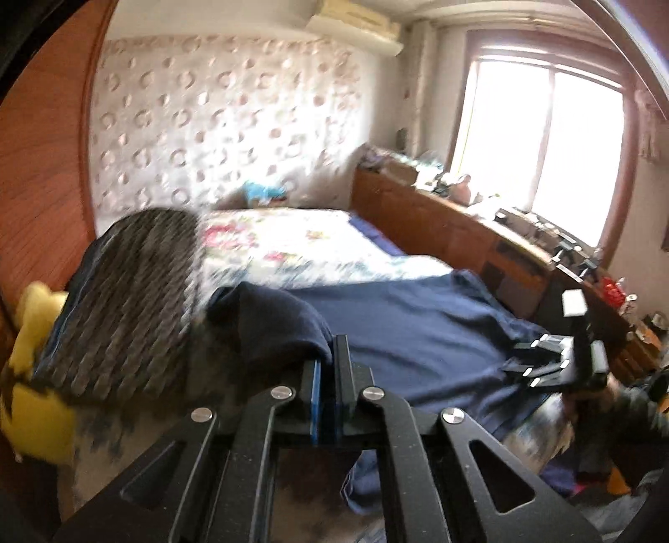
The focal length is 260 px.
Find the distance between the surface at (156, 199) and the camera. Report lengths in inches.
Approximately 63.1 inches.
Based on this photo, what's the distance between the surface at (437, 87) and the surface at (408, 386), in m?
Approximately 2.491 meters.
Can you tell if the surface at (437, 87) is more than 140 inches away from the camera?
No.
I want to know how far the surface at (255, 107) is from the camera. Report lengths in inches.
Approximately 62.5 inches.
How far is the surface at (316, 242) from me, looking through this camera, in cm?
Approximately 118.4 centimeters.
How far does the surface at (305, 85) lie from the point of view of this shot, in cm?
Approximately 162.6 centimeters.
